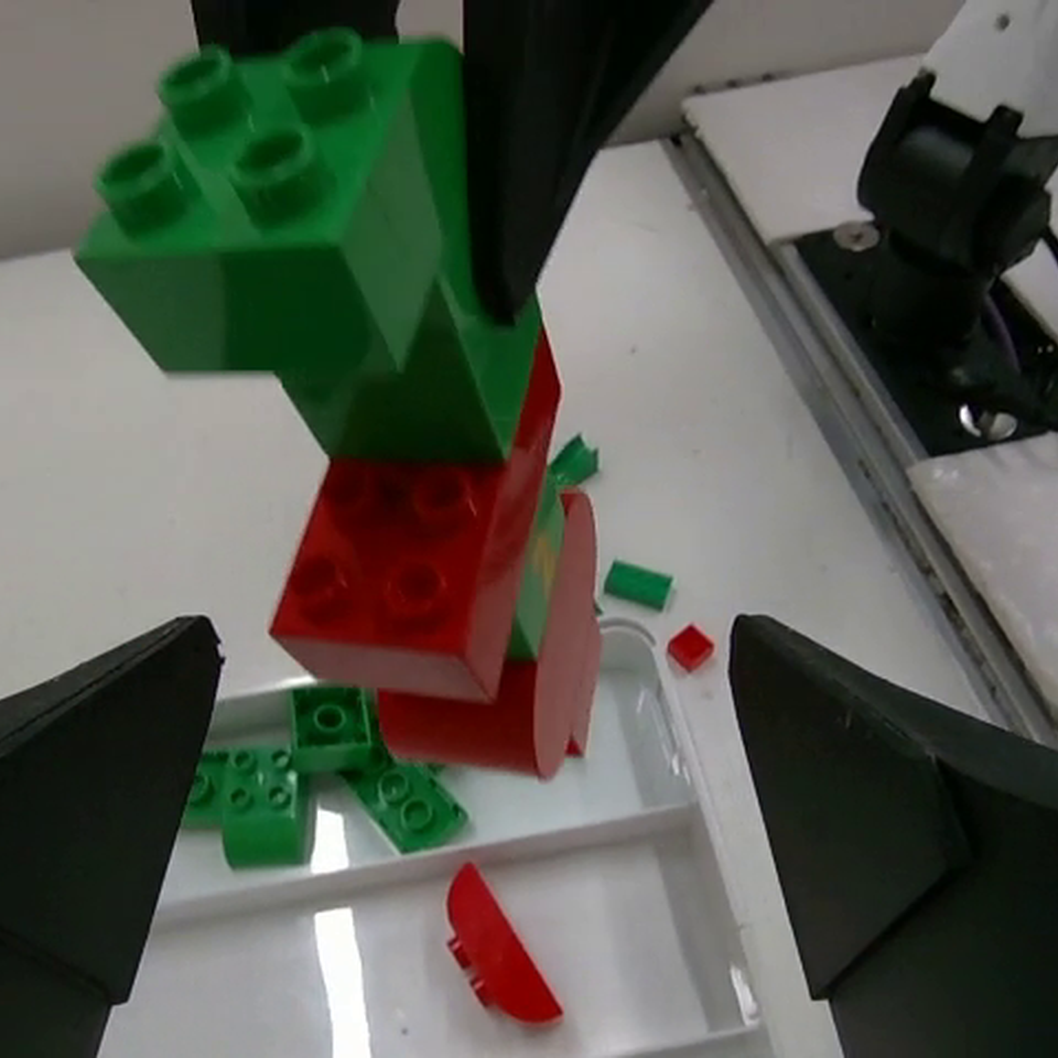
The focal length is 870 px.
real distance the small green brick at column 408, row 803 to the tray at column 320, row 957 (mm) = 69
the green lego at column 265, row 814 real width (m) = 0.035
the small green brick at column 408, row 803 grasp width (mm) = 30
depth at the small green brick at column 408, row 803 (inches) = 14.6
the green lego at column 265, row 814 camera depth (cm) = 36.0
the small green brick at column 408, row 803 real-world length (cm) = 4.5
